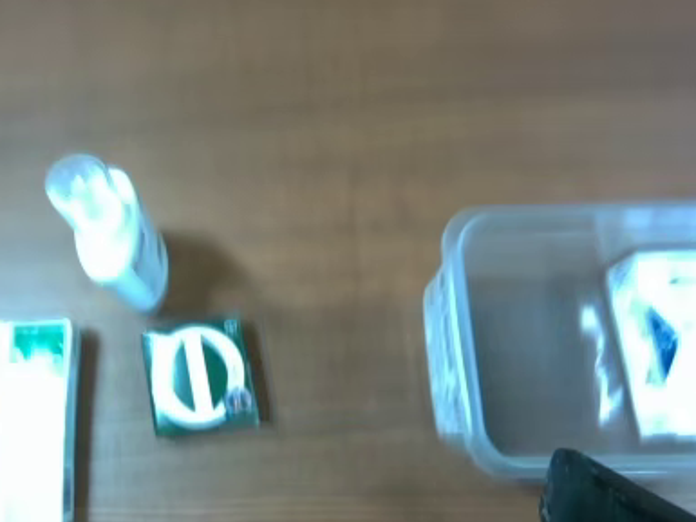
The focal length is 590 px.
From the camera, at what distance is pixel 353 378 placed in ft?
1.233

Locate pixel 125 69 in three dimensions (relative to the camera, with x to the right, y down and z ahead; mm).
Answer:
(-169, -146, 430)

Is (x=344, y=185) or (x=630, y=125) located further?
(x=630, y=125)

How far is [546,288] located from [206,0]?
33.2 cm

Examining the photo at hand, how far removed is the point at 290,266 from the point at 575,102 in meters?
0.244

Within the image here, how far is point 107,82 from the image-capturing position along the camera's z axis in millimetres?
425

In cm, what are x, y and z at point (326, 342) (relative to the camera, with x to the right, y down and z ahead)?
(-1.5, 5.3, 38.1)

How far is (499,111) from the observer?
17.63 inches

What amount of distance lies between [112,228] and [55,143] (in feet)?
0.573

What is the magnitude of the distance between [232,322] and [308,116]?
16.9 centimetres

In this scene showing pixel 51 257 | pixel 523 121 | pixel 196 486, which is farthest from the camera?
pixel 523 121

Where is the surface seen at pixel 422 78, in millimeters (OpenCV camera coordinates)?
(53, -136, 451)

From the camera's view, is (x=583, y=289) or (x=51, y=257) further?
(x=583, y=289)

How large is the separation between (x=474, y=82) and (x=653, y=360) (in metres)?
0.226

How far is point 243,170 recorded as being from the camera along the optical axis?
1.355 ft

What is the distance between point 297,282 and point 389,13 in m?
0.229

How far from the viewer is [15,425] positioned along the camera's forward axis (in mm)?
320

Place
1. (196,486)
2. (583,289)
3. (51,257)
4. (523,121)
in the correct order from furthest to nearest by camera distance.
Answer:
(523,121) → (583,289) → (51,257) → (196,486)

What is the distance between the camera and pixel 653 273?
0.373 m

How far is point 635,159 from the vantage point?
445 millimetres

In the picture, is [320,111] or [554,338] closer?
[554,338]

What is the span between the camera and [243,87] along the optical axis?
434mm

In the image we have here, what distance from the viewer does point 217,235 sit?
396mm
